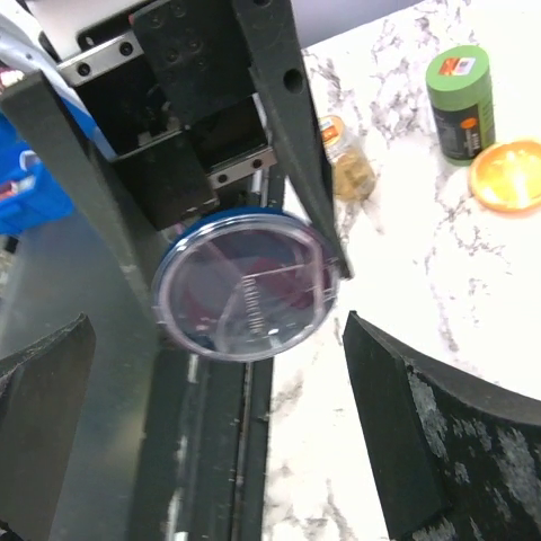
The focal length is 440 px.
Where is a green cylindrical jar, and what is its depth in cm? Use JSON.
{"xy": [459, 81], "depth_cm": 36.0}
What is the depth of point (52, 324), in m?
0.671
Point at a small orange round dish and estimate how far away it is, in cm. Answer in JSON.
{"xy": [516, 175], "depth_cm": 40.0}
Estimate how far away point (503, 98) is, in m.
0.449
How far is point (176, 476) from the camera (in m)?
0.460
